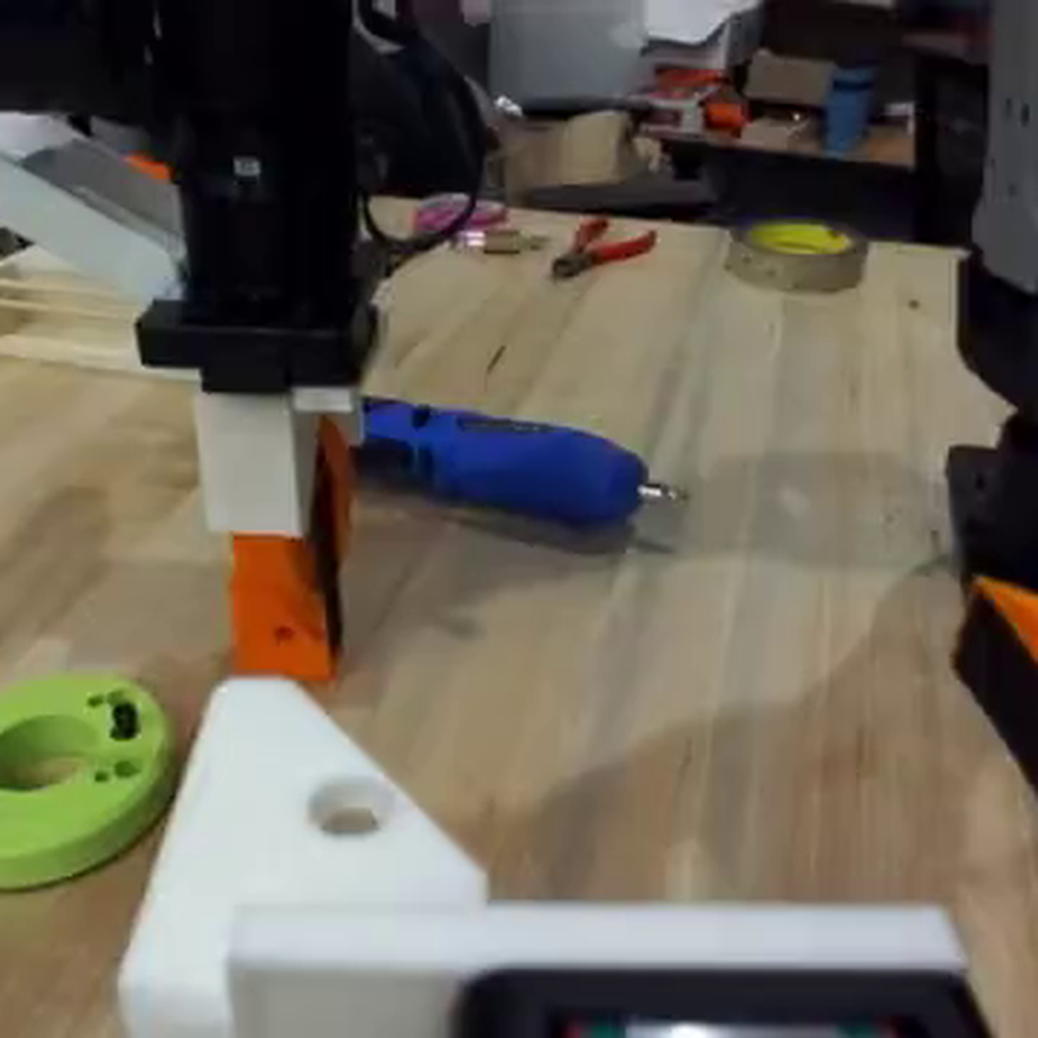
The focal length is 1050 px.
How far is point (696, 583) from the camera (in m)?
0.482
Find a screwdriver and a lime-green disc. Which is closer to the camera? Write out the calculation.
Screwdriver: pixel (534, 471), depth ≈ 50.2 cm
Lime-green disc: pixel (36, 782), depth ≈ 37.5 cm
Depths: 37.5 < 50.2
Closer: lime-green disc
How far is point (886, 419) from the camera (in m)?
0.622
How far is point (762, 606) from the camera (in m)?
0.467
